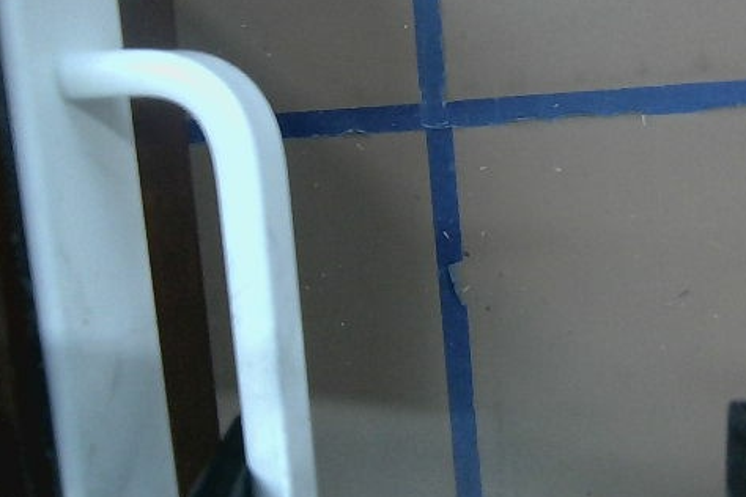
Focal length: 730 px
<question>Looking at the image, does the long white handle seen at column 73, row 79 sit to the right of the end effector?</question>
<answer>no</answer>
